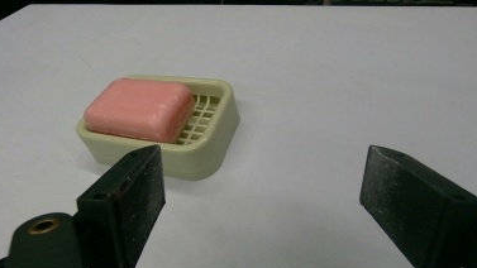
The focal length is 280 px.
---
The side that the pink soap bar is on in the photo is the left.
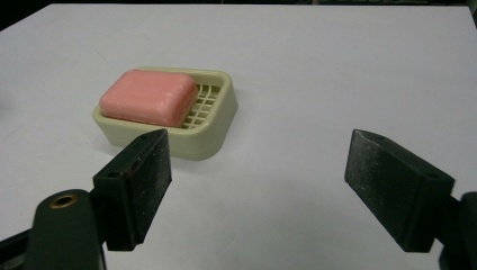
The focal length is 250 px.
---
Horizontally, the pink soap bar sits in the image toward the left.
